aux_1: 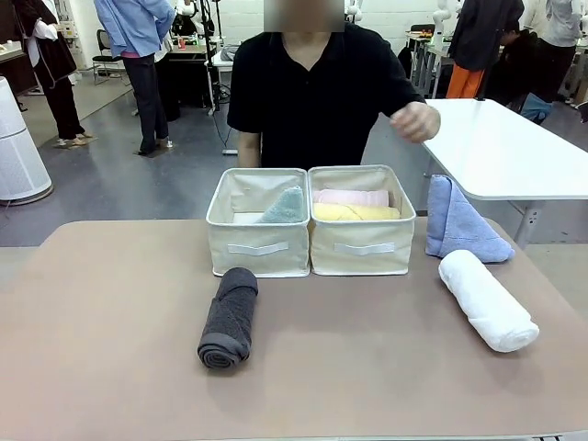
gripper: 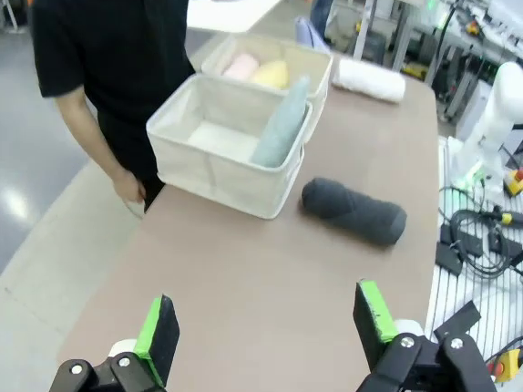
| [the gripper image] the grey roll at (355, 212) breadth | 7.9 centimeters |
